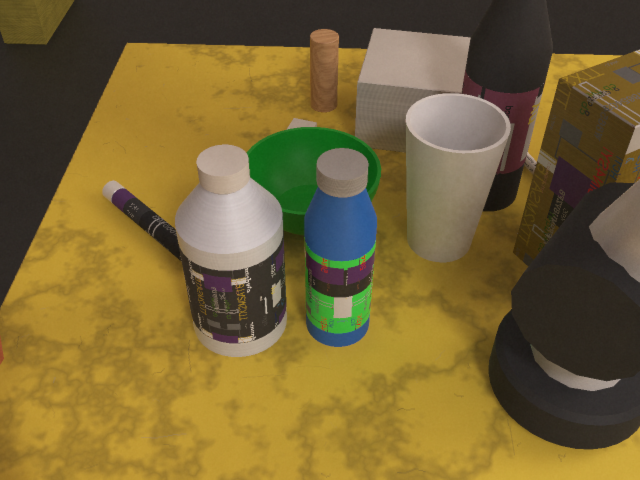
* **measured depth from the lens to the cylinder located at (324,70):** 677 mm
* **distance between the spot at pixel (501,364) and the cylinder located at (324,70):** 343 mm
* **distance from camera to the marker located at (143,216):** 576 mm
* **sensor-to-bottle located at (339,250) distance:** 437 mm
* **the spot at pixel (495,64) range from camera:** 514 mm
